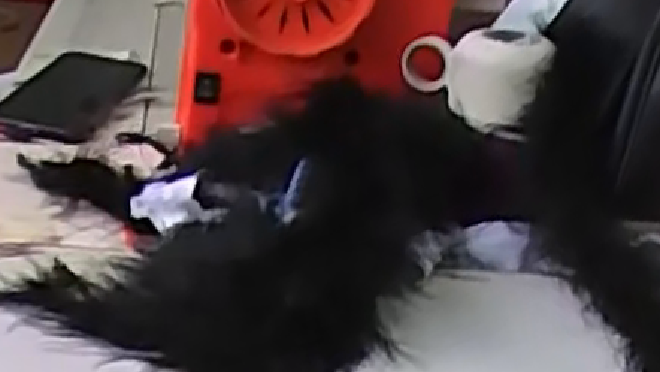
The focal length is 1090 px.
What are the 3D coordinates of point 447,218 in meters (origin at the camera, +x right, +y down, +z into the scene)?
(0.069, 0.019, 0.641)

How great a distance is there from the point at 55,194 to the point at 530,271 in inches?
11.93

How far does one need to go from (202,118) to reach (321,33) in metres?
0.100

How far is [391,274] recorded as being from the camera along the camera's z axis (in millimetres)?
558

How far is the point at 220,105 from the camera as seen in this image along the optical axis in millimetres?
709

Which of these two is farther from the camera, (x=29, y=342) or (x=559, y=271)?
(x=559, y=271)

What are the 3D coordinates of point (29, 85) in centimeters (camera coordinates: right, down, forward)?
(-25.4, -8.4, 92.0)

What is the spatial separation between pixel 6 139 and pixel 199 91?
6.42 inches

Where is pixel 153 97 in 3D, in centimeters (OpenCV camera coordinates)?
(-14.8, -7.4, 91.4)

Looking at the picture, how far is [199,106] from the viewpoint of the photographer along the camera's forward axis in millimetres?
711

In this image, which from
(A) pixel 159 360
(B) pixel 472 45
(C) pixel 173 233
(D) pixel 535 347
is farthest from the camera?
(B) pixel 472 45

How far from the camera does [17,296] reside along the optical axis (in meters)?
0.522

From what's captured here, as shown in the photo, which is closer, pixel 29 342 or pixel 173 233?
pixel 29 342

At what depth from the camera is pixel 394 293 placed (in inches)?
22.78

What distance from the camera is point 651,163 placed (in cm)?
60.6

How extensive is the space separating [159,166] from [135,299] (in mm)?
209

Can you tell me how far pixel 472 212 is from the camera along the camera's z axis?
65.8 cm

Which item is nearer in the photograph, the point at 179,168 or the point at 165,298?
the point at 165,298

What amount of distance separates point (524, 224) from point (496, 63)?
3.86 inches

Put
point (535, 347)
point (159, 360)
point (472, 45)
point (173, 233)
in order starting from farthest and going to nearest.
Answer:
point (472, 45)
point (173, 233)
point (535, 347)
point (159, 360)

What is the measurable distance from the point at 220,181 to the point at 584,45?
234 mm

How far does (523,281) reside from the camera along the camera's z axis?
24.47 inches

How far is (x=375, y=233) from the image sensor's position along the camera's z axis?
0.527 meters
